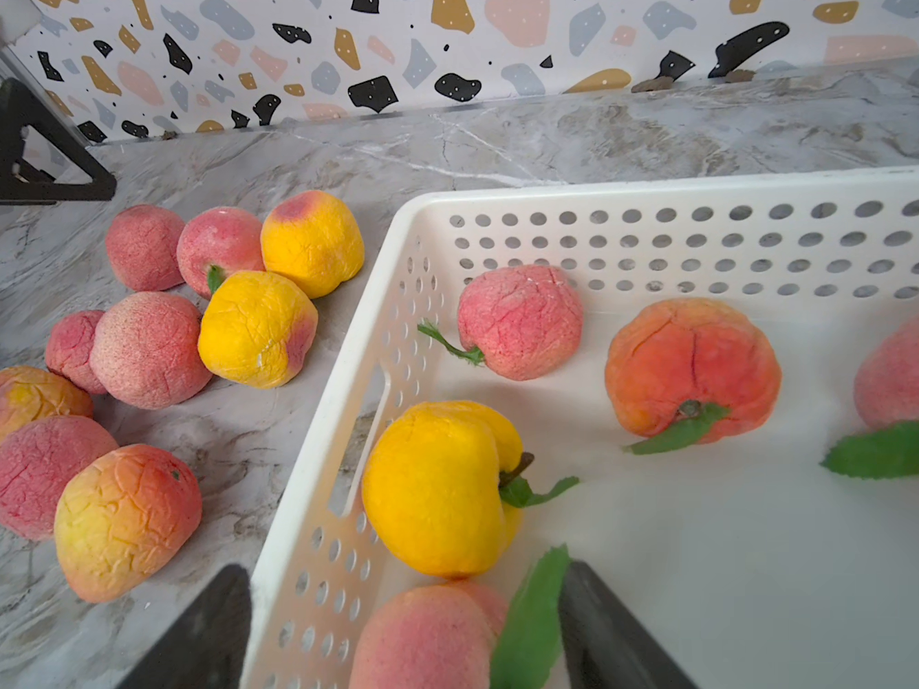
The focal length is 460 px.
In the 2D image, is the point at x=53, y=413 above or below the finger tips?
The point at x=53, y=413 appears above the finger tips in the 2D image.

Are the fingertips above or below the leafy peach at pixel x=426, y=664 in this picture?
The fingertips appear above the leafy peach at pixel x=426, y=664 in the picture.

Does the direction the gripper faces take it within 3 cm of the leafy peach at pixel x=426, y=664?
no

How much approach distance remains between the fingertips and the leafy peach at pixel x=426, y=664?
Close to 2.3 cm.

